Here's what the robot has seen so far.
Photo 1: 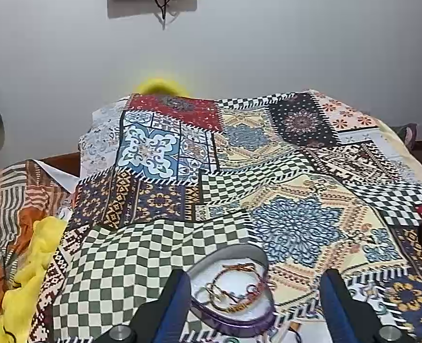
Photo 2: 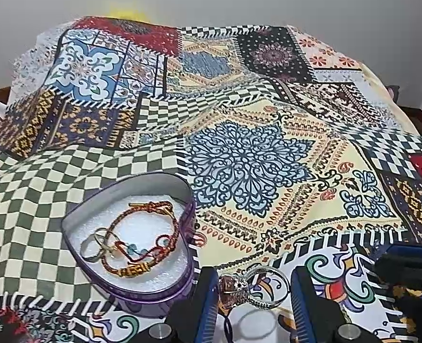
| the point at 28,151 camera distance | 1 foot |
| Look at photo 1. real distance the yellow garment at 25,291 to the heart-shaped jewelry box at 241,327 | 1 foot |
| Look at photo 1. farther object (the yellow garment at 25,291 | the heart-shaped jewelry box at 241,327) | the yellow garment |
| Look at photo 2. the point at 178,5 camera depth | 4 feet |
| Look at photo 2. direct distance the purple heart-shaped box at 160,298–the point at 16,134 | 1 foot |
